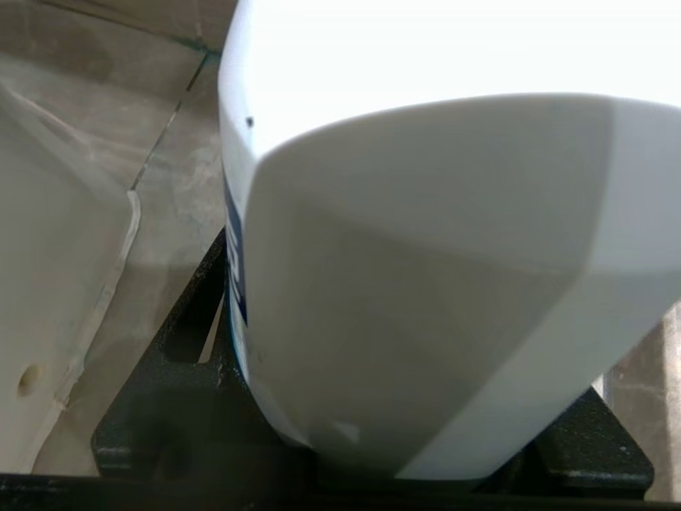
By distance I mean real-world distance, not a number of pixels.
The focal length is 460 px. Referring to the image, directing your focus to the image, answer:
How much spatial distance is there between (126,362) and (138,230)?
0.092m

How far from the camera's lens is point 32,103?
348 mm

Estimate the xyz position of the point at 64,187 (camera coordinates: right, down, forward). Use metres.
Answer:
(-0.146, -0.036, 0.230)

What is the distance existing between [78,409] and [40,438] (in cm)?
2.4

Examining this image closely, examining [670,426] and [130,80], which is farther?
[130,80]

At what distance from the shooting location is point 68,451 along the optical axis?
0.244 metres

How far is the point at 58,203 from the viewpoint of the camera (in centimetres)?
22.6

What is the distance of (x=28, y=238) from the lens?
8.11 inches

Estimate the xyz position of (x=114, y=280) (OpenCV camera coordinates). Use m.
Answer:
(-0.149, 0.016, 0.289)

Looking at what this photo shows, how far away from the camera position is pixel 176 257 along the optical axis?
0.307m

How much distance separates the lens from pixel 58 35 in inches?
14.84

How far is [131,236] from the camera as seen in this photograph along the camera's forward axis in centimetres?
30.5

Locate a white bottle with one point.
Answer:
(452, 284)

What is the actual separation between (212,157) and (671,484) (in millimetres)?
322

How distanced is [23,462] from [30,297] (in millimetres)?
94

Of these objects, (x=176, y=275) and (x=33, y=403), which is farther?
(x=176, y=275)

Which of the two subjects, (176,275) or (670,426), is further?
(176,275)

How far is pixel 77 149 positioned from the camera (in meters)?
0.336
